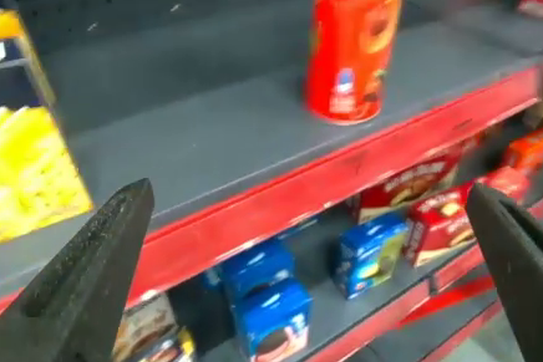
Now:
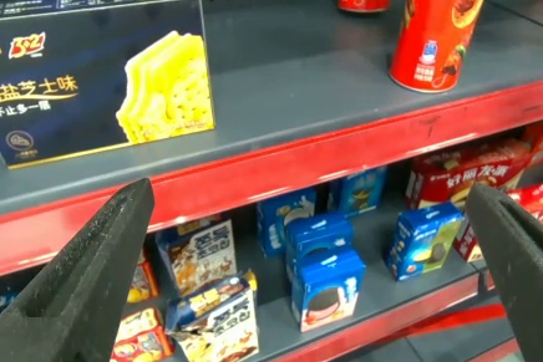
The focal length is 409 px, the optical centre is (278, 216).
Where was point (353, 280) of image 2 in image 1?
[299, 316]
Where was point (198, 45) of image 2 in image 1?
[43, 118]
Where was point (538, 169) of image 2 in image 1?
[470, 159]
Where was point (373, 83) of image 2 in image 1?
[286, 119]
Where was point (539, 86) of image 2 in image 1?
[467, 100]
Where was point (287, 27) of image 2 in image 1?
[184, 54]
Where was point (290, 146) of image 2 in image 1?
[192, 220]
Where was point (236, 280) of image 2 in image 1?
[169, 343]
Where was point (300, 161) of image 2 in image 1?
[208, 234]
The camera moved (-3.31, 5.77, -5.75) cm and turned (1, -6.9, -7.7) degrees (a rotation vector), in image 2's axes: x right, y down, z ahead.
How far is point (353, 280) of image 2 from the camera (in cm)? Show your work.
Same point in image 1: (299, 316)
Lens distortion: small
Without the rotation = (299, 316) rotated by (-1, 6.9, 7.7) degrees = (335, 330)
Disparity in y = 330 - 280 = 50 px
Pixels from centre = 330 - 216 = 114 px
Depth = (focal length · move down - pixels from centre · move ahead) / disparity = (409 · 5.77 - 114 · (-5.75)) / 50 = (2359.93 - (-655.5)) / 50 = 3015.43 / 50 = 60.3 cm
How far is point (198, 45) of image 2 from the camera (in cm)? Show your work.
Same point in image 1: (43, 118)
Lens distortion: small
Without the rotation = (43, 118) rotated by (-1, 6.9, 7.7) degrees = (119, 105)
Disparity in x = 119 - 198 = -79 px
Pixels from centre = 119 - 278 = -159 px
Depth = (focal length · move right - pixels from centre · move ahead) / disparity = (409 · (-3.31) - (-159) · (-5.75)) / (-79) = (-1353.79 - 914.25) / (-79) = -2268.04 / (-79) = 28.7 cm
